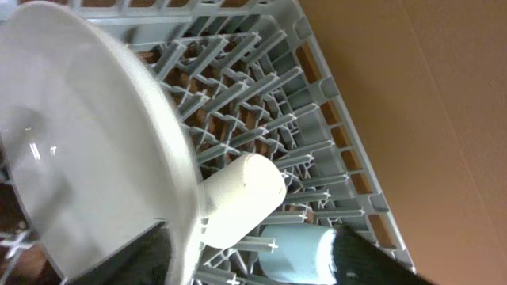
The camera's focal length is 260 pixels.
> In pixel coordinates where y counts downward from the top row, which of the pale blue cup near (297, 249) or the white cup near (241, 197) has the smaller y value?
the white cup
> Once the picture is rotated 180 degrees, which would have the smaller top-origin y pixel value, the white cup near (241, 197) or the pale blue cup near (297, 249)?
the pale blue cup
